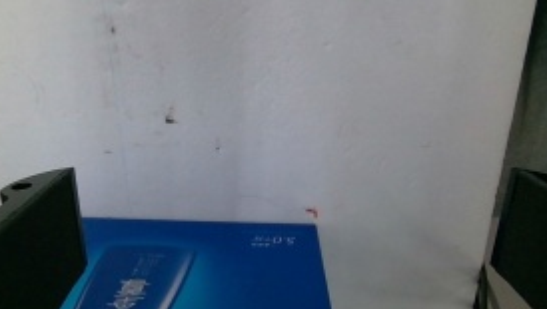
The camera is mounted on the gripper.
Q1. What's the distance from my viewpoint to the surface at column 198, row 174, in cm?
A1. ~34.7 cm

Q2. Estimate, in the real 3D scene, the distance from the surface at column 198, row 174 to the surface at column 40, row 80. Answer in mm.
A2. ~139 mm

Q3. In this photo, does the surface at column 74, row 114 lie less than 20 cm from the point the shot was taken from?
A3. nope

